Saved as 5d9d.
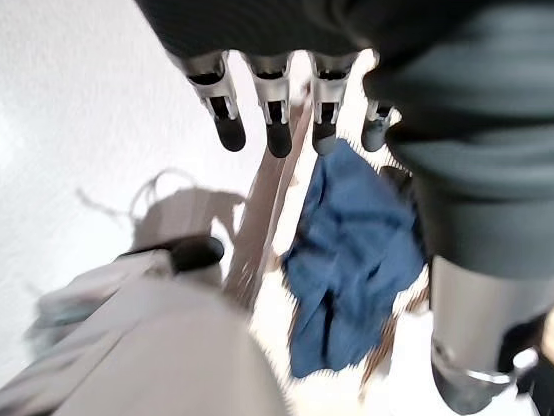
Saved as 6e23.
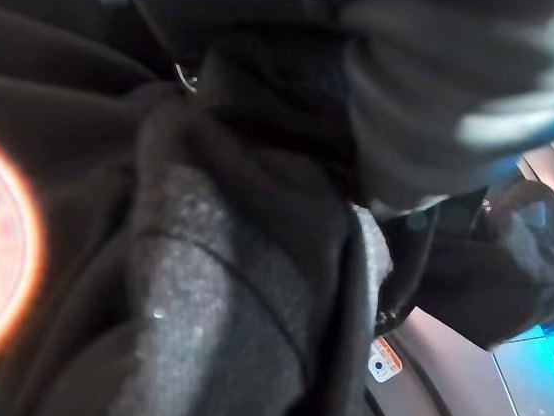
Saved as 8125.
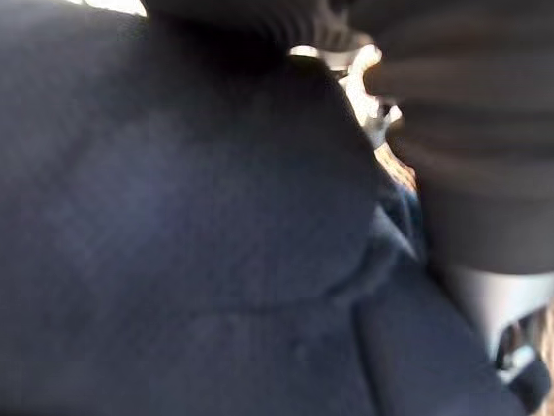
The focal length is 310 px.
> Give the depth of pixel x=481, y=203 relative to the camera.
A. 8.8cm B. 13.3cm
A. 8.8cm
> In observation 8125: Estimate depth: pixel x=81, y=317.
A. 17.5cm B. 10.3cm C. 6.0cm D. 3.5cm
B. 10.3cm
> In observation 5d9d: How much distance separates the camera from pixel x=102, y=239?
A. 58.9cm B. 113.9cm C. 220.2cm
A. 58.9cm
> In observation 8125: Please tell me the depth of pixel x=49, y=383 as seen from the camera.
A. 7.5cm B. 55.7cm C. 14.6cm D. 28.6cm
A. 7.5cm
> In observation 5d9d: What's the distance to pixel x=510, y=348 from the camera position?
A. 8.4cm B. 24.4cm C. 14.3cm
A. 8.4cm
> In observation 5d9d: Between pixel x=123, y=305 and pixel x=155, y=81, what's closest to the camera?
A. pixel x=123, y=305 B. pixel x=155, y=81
A. pixel x=123, y=305
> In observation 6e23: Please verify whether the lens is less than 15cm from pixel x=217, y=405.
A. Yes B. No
A. Yes
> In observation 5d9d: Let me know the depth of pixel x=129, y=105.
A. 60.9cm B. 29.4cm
A. 60.9cm
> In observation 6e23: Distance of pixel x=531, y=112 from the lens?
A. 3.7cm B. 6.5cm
B. 6.5cm
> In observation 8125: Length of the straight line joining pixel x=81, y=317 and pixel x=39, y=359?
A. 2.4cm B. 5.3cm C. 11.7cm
A. 2.4cm
